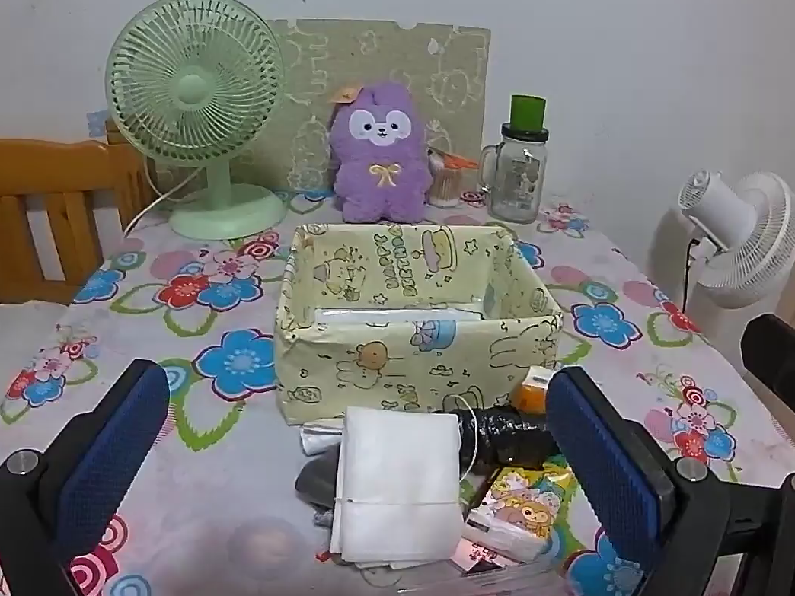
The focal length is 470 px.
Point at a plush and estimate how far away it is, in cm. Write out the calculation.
Position in the image: (382, 178)
Edges: (333, 158), (426, 149)
Size in pixels = √((426 − 333)² + (158 − 149)²) = 93 px
Actual size ≈ 13.7 cm
Distance from the camera = focal length × actual size ÷ size in pixels = 470 × 13.7 ÷ 93 = 69.2 cm
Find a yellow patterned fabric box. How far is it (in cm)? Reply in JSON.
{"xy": [336, 360], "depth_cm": 29.8}
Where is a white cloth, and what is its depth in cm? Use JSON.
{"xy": [395, 494], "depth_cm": 22.1}
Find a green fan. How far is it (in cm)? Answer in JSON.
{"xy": [196, 65], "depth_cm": 48.8}
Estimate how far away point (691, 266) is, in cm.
74.5
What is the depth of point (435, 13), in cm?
68.9
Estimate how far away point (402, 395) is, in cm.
31.5
